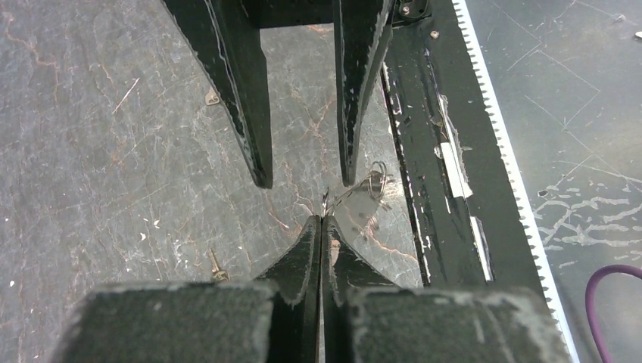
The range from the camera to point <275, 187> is 0.424 m.
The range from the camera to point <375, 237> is 0.386 m.
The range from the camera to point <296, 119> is 0.445 m.
